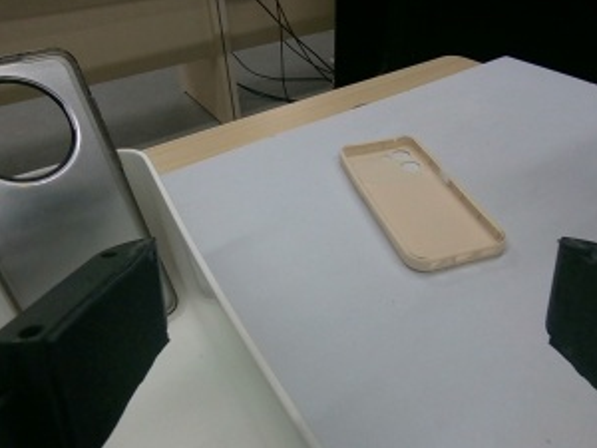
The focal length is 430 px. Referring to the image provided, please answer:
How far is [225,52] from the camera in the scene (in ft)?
5.516

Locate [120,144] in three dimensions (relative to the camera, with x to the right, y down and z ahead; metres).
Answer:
(-0.744, -0.334, 1.849)

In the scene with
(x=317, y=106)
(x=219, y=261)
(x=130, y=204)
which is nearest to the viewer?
(x=130, y=204)

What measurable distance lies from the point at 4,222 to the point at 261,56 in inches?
88.48

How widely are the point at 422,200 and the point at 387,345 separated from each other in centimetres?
15.2

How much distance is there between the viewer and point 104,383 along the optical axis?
0.072 m

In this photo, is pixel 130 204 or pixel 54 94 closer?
pixel 54 94

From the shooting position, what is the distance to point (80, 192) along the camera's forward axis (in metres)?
0.252

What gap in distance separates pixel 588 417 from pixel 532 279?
98 mm

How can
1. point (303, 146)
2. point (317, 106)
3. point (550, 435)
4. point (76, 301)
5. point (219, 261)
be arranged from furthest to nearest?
point (317, 106)
point (303, 146)
point (219, 261)
point (550, 435)
point (76, 301)

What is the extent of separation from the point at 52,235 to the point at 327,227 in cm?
18.8

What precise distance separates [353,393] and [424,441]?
4.3 centimetres

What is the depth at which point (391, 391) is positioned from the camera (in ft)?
0.769

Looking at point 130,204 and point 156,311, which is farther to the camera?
point 130,204

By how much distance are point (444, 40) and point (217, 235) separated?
127.5cm

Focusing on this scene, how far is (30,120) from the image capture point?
2097 mm

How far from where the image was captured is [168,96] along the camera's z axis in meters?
2.214

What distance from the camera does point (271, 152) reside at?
0.441 metres

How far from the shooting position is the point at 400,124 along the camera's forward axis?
1.556 feet

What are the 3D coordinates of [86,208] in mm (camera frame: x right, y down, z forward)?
(-121, -9, 253)

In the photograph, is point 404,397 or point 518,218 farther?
point 518,218

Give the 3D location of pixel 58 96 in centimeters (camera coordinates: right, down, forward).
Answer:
(-13.0, -6.9, 24.0)

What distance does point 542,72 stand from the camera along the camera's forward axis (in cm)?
56.8
